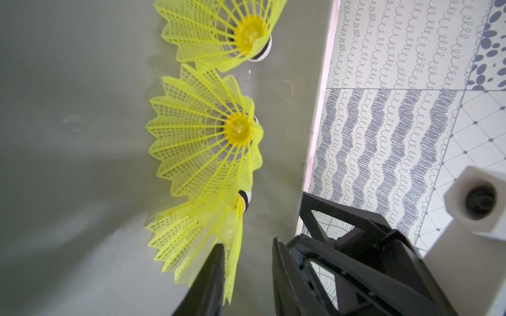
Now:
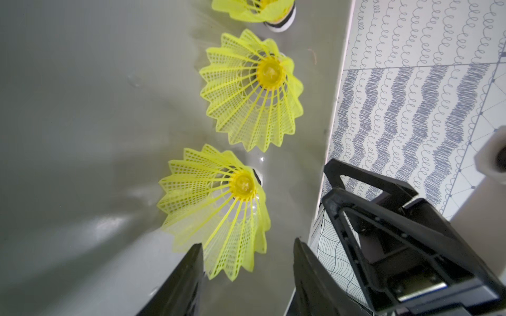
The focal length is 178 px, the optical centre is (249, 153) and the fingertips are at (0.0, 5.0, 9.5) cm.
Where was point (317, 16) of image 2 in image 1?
[293, 48]
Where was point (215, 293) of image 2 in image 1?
out of view
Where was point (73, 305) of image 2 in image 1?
out of view
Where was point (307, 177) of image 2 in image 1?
[285, 208]
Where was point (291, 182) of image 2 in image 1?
[268, 213]
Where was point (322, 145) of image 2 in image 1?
[300, 176]
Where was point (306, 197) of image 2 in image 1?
[283, 229]
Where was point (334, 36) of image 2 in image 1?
[311, 69]
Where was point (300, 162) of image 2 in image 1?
[278, 193]
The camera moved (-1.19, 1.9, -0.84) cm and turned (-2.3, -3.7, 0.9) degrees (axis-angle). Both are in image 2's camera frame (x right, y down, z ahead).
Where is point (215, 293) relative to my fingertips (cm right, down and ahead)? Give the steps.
Same point in image 1: out of view, so can't triangulate
Estimated depth: about 15.2 cm
Right of the camera: about -2.9 cm
Down from the camera: about 11.2 cm
From the fingertips = (right, down, depth) - fingertips = (-2.9, 11.2, 15.2) - (0.0, 5.0, 9.5) = (-2.9, 6.2, 5.7) cm
Between the fingers? no
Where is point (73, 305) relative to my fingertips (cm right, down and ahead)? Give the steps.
Same point in image 1: out of view, so can't triangulate
Estimated depth: about 7.9 cm
Right of the camera: about -7.8 cm
Down from the camera: about 6.4 cm
From the fingertips = (right, down, depth) - fingertips = (-7.8, 6.4, 7.9) - (0.0, 5.0, 9.5) = (-7.8, 1.4, -1.6) cm
Between the fingers? no
